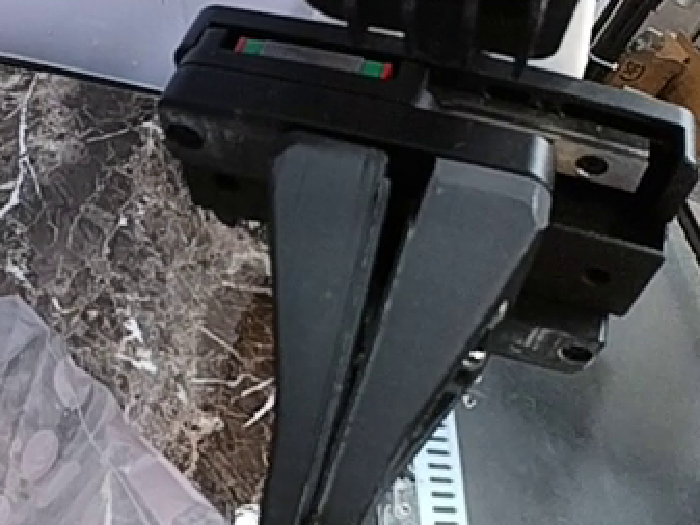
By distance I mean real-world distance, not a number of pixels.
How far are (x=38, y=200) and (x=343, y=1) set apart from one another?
1.536 feet

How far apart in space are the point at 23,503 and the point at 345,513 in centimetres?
31.5

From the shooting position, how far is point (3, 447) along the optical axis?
363mm

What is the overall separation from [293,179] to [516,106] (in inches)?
1.74

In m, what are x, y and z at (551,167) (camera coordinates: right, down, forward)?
(0.034, -0.016, 0.115)

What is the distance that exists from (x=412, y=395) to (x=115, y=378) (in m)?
0.366

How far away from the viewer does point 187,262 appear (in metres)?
0.516

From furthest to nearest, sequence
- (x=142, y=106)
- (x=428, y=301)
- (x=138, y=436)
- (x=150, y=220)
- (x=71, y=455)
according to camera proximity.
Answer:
(x=142, y=106)
(x=150, y=220)
(x=138, y=436)
(x=71, y=455)
(x=428, y=301)

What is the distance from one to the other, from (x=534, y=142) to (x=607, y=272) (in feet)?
0.136

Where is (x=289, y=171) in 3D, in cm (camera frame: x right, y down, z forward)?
(-1.0, -1.5, 11.4)

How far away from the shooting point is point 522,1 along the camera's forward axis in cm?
7.5

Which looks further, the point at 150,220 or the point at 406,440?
the point at 150,220

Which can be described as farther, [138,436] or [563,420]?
[563,420]

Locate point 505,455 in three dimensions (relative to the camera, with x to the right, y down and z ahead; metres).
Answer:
(0.119, 0.144, 0.516)

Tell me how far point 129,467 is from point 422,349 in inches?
13.02

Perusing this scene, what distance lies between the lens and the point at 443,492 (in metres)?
0.474

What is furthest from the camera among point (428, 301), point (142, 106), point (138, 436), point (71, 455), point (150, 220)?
point (142, 106)

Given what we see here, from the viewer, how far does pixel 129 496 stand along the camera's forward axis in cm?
37.6

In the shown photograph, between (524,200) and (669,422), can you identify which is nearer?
(524,200)

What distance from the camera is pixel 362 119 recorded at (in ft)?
0.385

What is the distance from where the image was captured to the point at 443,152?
0.113m

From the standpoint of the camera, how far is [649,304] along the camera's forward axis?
72.1 centimetres

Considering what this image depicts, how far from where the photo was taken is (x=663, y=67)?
10.001ft
